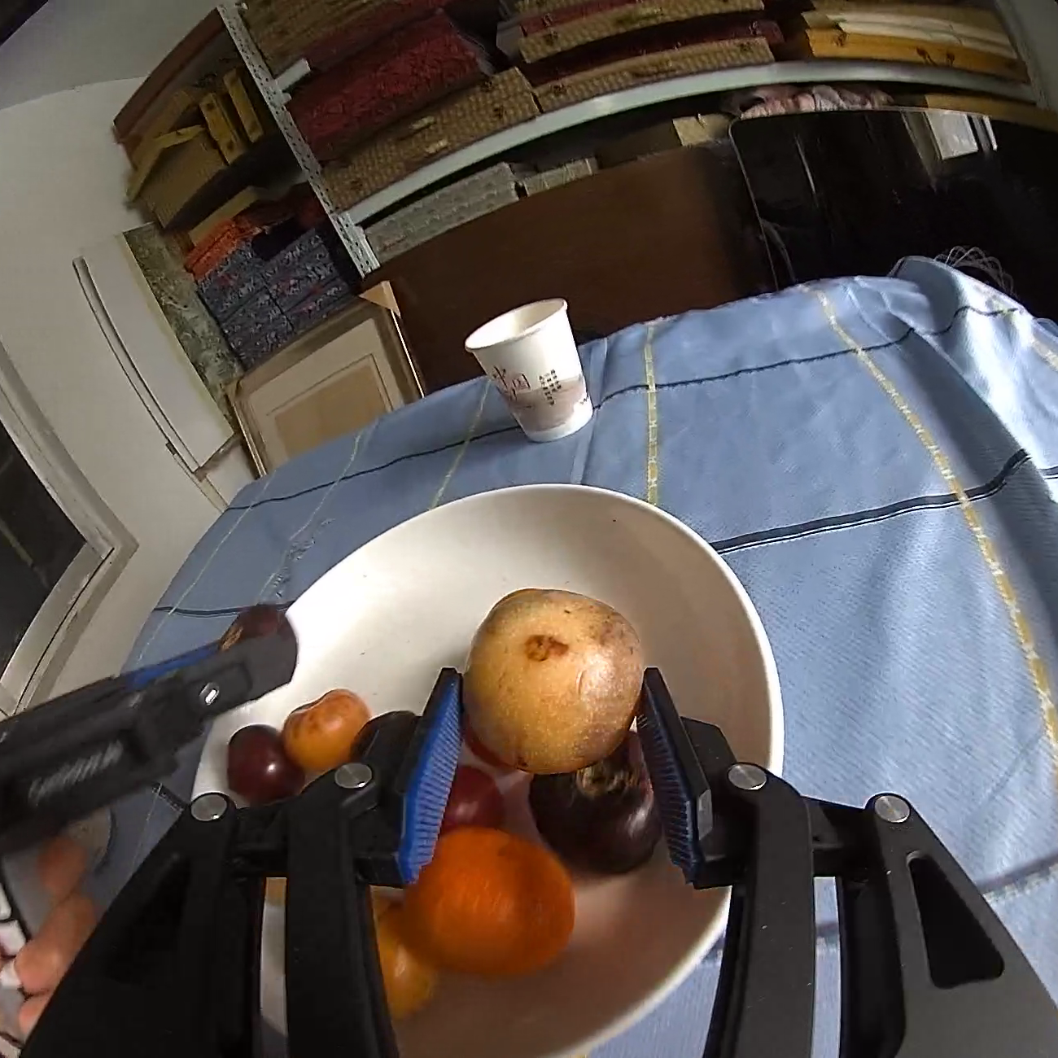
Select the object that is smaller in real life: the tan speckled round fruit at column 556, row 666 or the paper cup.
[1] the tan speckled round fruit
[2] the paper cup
1
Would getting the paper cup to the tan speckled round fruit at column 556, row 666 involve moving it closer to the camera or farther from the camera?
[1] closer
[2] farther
1
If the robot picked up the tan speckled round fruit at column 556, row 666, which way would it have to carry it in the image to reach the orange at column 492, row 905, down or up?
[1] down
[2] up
1
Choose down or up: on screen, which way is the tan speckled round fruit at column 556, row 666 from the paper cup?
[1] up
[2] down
2
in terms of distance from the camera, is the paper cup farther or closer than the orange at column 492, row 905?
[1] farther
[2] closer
1
